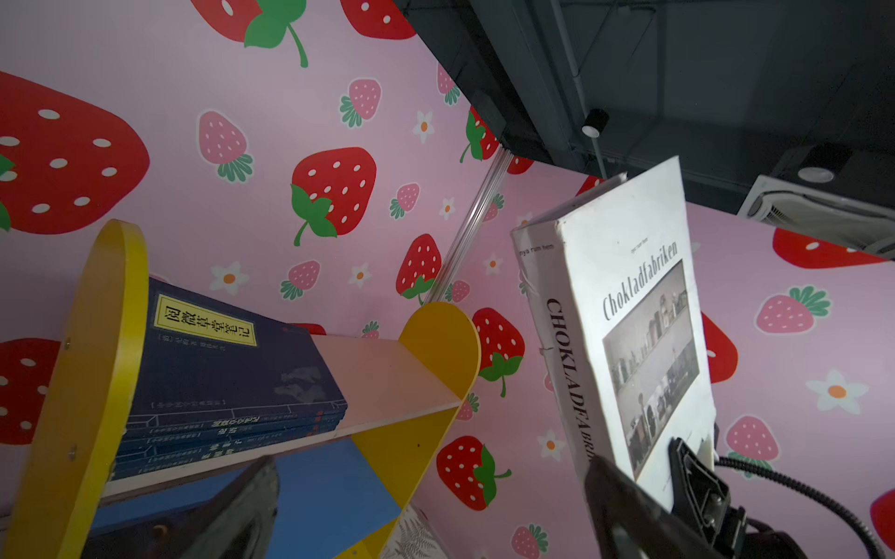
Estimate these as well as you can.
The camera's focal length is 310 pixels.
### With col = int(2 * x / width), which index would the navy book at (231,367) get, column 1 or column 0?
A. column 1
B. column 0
B

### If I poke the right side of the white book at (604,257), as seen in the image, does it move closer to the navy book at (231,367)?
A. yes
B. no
A

